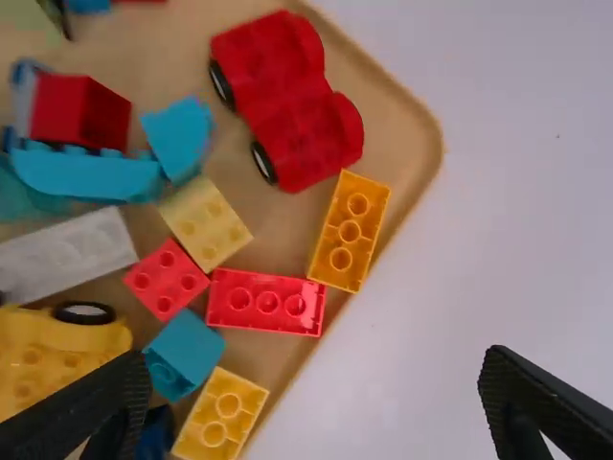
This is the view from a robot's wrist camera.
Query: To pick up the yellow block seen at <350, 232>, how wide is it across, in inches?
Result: 1.2 in.
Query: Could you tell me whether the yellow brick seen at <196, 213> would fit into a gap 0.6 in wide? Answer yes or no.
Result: No.
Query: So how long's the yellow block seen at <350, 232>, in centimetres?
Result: 6.4 cm.
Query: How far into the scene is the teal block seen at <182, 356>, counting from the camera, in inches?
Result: 7.3 in.
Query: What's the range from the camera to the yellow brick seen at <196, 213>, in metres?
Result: 0.196 m.
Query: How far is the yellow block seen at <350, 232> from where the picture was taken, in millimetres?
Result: 214 mm.
